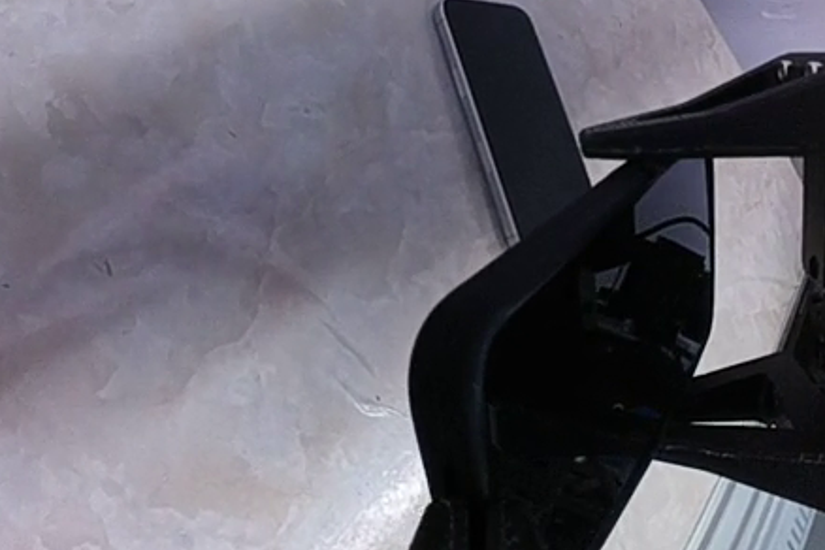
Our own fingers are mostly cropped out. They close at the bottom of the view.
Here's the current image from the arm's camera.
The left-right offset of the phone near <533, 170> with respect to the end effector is 0.034 m right.
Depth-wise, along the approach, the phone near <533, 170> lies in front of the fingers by 0.249 m.
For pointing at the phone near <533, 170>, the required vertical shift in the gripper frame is down.
